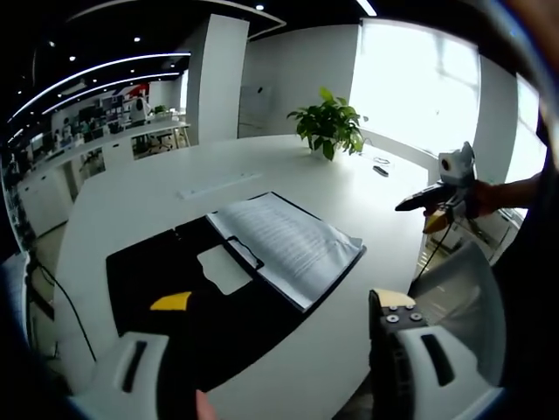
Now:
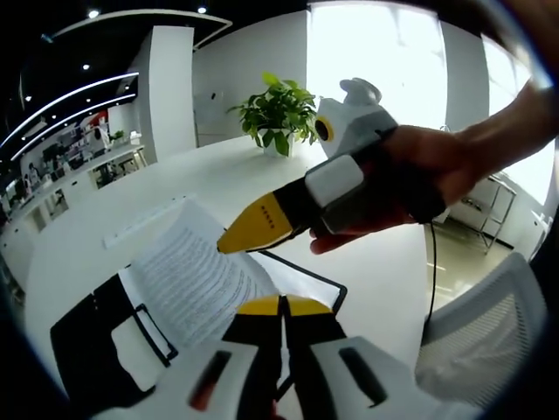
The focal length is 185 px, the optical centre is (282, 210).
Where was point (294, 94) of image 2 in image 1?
[344, 111]
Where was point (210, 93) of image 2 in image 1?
[258, 87]
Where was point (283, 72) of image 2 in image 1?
[329, 81]
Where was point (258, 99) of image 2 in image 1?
[314, 109]
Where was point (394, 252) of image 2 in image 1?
[399, 237]
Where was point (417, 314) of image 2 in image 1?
[409, 274]
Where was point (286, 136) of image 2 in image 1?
[333, 145]
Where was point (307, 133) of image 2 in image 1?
[348, 145]
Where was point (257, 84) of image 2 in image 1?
[303, 87]
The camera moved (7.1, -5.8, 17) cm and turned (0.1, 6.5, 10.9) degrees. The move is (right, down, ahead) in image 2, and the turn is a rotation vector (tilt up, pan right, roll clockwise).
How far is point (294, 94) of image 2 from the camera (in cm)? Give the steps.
Match in image 1: (344, 111)
Lens distortion: too large to triangulate
Depth by eye: about 64.3 cm
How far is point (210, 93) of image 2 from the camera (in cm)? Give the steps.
Match in image 1: (258, 87)
Lens distortion: too large to triangulate
Depth by eye: about 260.6 cm
